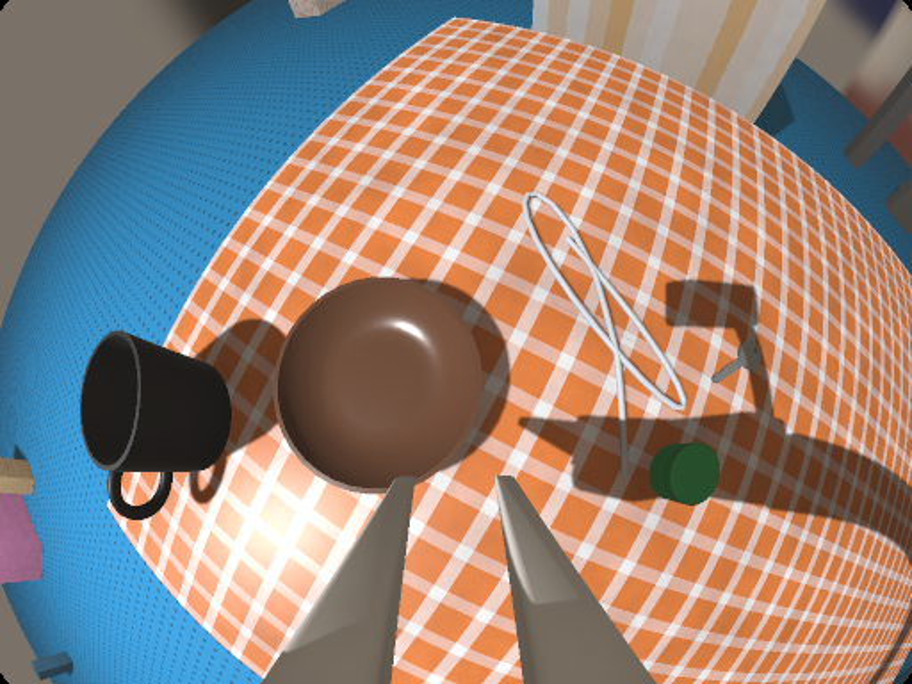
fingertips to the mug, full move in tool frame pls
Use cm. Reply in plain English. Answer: Getting the fingertips onto the mug requires moving 15.7 centimeters left, 0.2 centimeters up and 2.7 centimeters forward.
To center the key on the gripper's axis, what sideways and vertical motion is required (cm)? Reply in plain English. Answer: For the TCP to aim directly at the key, the required in-plane correction is 19.6 centimeters right and 1.9 centimeters up.
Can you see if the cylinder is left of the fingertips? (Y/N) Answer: N.
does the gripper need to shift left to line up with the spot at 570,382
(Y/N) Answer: N.
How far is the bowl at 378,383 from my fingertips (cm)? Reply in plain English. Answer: From the fingertips, the distance to the bowl comes to 9.2 centimeters.
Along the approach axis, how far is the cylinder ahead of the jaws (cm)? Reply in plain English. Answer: Depth-wise, along the approach, the cylinder lies in front of the fingers by 2.0 centimeters.
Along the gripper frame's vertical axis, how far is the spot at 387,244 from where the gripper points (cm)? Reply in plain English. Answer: The end-effector-frame vertical offset from the gripper line to the spot at 387,244 comes out to 8.2 centimeters up.
